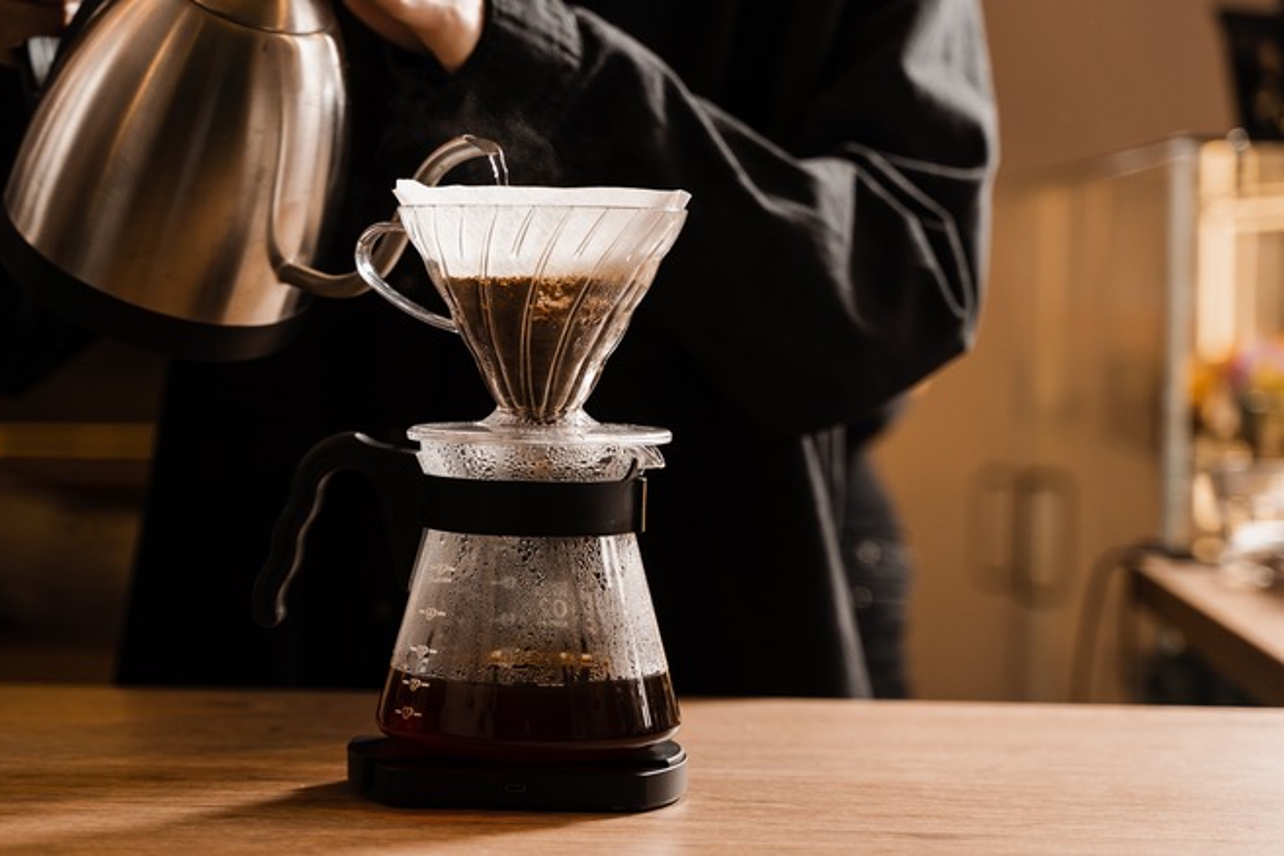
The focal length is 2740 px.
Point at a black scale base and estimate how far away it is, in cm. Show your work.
Location: (516, 780)
Opposite edges: (348, 776), (684, 784)
Span in the image = √((684 − 348)² + (784 − 776)²) = 336 px
True span ≈ 13.4 cm
Depth = focal length × true span / span in the image = 2740 × 13.4 / 336 = 109.3 cm
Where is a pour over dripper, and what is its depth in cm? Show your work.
Location: (534, 282)
Opposite edges: (358, 262), (643, 294)
Span in the image = √((643 − 358)² + (294 − 262)²) = 287 px
True span ≈ 11.3 cm
Depth = focal length × true span / span in the image = 2740 × 11.3 / 287 = 107.9 cm
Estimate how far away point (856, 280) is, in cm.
131.7
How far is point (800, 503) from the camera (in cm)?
142.1
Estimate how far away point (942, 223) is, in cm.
135.2
